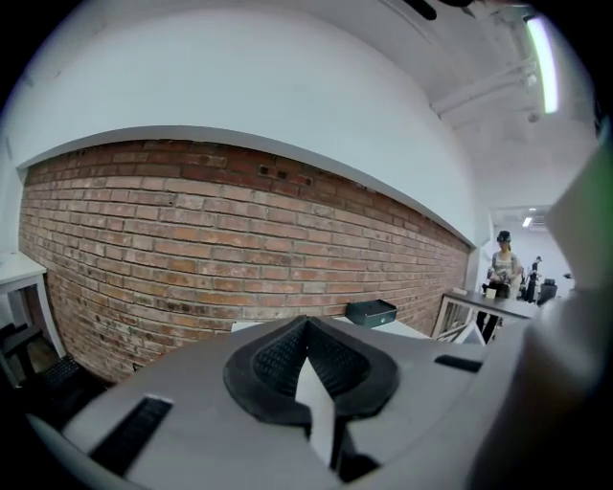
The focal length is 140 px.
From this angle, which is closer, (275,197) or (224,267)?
(224,267)

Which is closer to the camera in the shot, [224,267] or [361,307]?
[224,267]

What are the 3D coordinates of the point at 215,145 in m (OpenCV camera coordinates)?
(-0.375, -0.405, 0.462)

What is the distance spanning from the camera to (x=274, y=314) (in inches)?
23.06

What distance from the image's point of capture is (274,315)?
58.6 cm

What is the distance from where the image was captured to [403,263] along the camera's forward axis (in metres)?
0.890

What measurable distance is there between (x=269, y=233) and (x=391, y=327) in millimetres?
725

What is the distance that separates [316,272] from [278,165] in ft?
1.640

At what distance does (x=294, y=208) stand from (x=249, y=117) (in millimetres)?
383

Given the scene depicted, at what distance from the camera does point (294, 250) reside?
1.989 ft

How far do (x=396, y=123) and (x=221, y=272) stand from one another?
123.3 centimetres

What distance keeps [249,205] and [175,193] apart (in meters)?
0.302

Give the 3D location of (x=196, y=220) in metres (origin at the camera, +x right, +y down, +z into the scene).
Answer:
(-0.415, -0.092, 0.464)

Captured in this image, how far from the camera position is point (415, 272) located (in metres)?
0.960

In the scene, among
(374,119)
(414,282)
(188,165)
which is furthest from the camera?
(414,282)

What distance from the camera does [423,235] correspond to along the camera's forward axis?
3.249 ft

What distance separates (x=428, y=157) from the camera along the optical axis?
31.54 inches

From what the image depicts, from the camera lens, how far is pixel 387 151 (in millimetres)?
609

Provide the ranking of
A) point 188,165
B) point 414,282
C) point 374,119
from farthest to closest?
1. point 414,282
2. point 374,119
3. point 188,165

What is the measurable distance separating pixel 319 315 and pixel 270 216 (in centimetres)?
51.2

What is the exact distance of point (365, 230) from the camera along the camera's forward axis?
0.743 meters

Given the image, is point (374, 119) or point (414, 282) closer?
point (374, 119)

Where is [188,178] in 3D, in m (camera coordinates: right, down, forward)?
(-0.461, -0.259, 0.438)
